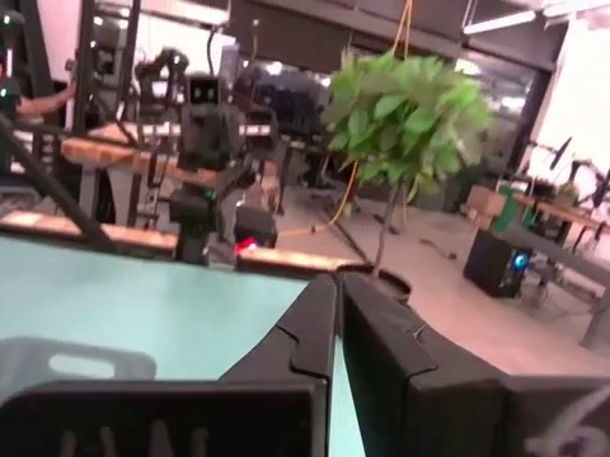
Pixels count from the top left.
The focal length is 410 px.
the surface at (x=552, y=339) depth	277 cm
additional distance the surface at (x=562, y=307) beyond the surface at (x=125, y=169)	176 cm
the surface at (x=601, y=24) vs the surface at (x=493, y=309) depth delta	125 cm
the surface at (x=562, y=105) z distance from camera	469 cm
the surface at (x=439, y=37) depth estimate	463 cm
